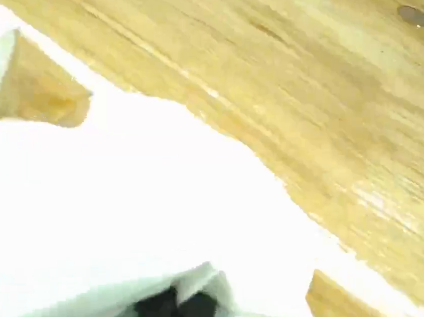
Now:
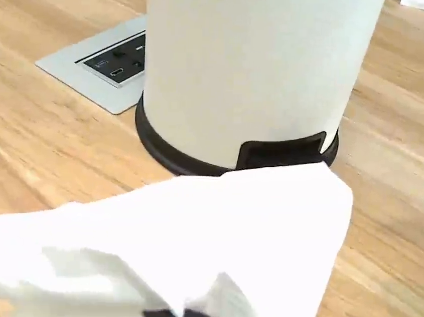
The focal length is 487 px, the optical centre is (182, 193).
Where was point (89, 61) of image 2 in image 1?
out of view
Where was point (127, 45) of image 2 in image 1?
out of view
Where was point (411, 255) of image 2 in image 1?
out of view
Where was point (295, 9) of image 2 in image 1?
out of view
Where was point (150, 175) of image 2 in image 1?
out of view
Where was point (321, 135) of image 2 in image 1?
out of view
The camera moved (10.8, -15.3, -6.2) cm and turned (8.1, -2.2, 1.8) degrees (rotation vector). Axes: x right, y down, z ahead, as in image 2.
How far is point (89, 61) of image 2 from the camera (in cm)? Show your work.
In image 1: out of view, so can't triangulate
Depth: about 49.6 cm
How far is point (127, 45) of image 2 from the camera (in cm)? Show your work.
In image 1: out of view, so can't triangulate
Depth: about 52.4 cm
